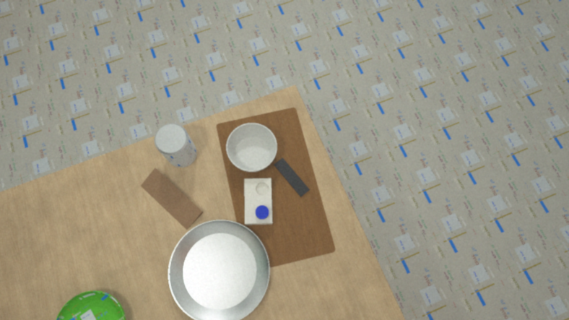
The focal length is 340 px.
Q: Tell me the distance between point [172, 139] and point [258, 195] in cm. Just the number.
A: 22.8
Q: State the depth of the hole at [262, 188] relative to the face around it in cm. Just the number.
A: 0.8
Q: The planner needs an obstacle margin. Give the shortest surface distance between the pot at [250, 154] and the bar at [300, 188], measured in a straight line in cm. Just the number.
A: 1.4
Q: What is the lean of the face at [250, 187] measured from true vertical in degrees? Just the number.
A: 90
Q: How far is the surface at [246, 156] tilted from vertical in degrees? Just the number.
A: 90
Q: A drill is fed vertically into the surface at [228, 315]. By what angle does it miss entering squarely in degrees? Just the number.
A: 26
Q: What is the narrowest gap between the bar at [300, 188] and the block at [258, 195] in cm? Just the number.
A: 3.1
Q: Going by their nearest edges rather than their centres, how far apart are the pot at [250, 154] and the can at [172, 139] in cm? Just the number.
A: 7.8
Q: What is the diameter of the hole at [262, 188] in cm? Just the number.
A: 3.1
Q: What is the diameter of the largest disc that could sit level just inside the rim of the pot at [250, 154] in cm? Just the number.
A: 11.4
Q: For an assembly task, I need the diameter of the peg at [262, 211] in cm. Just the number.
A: 3.1
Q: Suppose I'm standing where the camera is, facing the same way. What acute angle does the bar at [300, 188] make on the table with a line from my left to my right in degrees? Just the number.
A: 51
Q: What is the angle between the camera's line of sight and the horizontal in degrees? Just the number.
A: 73
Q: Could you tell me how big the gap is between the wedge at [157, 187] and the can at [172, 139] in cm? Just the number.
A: 3.2
